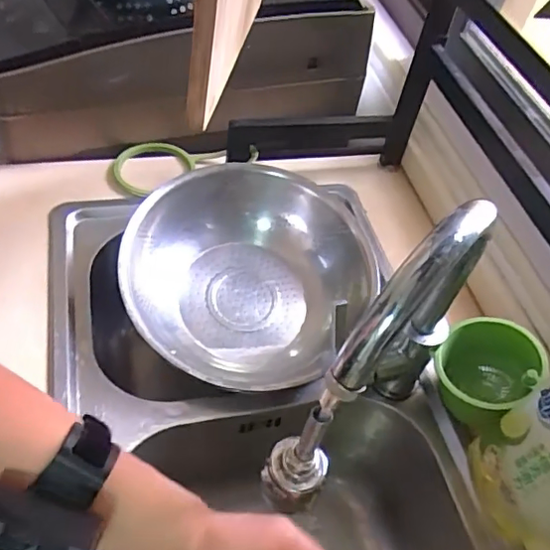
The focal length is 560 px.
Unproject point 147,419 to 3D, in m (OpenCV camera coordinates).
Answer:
(-0.128, 0.145, 0.568)

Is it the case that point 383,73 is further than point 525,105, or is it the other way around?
point 383,73

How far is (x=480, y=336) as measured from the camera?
60.4cm

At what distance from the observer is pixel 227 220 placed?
736mm

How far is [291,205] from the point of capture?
0.724 m

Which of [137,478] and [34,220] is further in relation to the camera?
[34,220]

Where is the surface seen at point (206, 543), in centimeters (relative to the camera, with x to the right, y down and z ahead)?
(-4.5, 17.6, 37.3)

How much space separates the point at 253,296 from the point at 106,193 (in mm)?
245

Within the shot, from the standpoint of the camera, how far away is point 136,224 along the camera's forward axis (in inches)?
25.61

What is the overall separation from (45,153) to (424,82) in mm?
536

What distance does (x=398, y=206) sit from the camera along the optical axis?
0.931 meters

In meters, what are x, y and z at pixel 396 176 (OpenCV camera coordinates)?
(0.192, -0.156, 0.890)

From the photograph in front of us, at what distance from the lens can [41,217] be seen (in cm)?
73.8

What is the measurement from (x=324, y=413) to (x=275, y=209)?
1.320 feet

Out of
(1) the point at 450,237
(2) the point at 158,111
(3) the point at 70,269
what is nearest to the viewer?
(1) the point at 450,237

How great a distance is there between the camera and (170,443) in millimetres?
584

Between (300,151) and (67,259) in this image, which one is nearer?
(67,259)

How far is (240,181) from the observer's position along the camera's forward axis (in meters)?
0.719

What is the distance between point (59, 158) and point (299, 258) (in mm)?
372

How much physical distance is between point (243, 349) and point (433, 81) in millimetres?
437

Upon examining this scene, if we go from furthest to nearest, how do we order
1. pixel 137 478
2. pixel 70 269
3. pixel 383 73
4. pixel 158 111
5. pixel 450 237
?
pixel 383 73 → pixel 158 111 → pixel 70 269 → pixel 137 478 → pixel 450 237

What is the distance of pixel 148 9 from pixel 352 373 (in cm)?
64.3

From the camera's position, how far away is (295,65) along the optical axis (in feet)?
2.686
